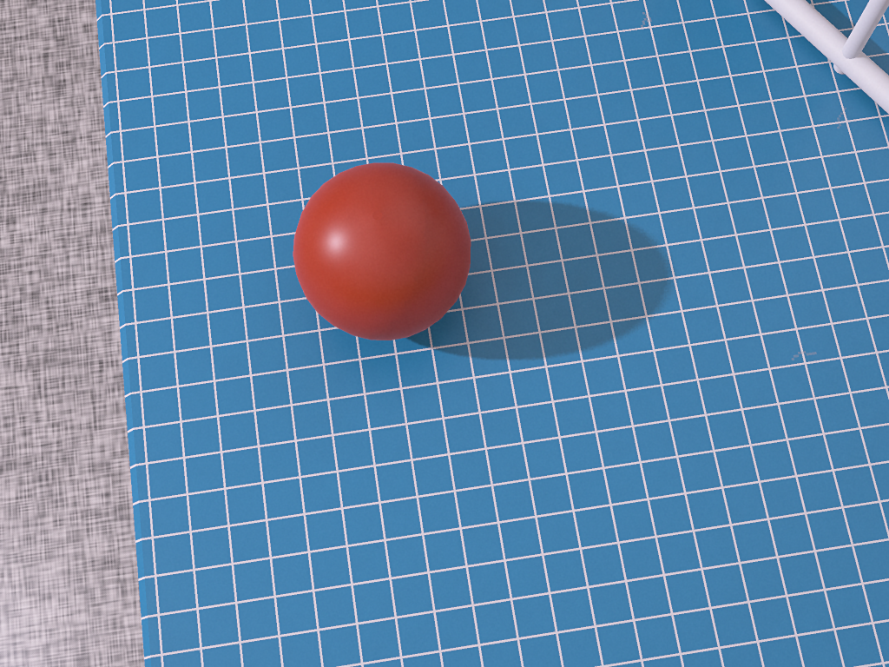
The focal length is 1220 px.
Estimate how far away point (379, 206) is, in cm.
27.4
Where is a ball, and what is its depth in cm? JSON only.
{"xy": [382, 251], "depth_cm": 27.2}
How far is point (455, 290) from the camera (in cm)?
28.6
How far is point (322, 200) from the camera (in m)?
0.281
